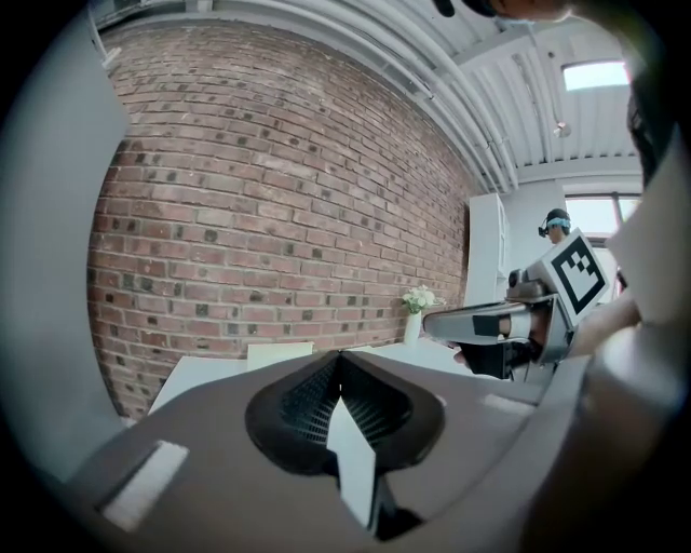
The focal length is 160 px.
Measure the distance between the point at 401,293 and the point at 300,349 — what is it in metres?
0.590

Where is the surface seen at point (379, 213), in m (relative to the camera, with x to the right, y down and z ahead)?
(0.180, -0.295, 0.747)

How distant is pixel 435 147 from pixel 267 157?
132.7 cm

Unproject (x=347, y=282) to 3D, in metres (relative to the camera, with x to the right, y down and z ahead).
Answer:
(0.020, 0.035, 0.685)

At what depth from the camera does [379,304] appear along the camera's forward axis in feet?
2.587

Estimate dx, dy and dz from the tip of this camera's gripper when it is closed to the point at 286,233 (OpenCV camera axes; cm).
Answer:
(-20.3, -19.5, 43.4)

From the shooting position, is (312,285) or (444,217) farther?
(444,217)

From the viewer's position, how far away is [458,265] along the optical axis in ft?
4.085

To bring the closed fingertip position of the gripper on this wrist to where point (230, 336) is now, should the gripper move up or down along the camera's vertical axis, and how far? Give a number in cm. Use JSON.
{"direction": "down", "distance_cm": 15.9}

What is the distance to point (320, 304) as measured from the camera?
0.629 m

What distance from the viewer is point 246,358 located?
497 millimetres

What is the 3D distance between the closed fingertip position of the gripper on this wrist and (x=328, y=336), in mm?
591

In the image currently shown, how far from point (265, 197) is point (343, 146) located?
43.5 centimetres

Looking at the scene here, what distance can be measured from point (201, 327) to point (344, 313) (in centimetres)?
54.5

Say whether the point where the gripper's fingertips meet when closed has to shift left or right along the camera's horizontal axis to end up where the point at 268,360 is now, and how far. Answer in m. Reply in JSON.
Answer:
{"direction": "left", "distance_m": 0.243}

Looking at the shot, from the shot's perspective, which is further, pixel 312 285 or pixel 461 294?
pixel 461 294

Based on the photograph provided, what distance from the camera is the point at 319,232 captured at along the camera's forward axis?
1.982 ft

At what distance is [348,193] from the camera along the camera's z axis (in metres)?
0.656

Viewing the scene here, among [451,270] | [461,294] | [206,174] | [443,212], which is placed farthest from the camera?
[461,294]

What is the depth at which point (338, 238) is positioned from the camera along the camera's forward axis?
25.50 inches

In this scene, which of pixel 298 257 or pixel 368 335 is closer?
pixel 298 257

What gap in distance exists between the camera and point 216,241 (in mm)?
434

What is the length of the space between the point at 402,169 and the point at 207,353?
4.139 ft

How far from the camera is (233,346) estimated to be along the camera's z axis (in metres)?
0.475

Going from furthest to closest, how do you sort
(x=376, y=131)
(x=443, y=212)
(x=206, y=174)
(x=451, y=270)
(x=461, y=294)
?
(x=461, y=294), (x=451, y=270), (x=443, y=212), (x=376, y=131), (x=206, y=174)

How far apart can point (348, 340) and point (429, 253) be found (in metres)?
0.750

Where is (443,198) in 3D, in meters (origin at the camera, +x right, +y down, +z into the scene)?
(0.775, -0.585, 1.065)
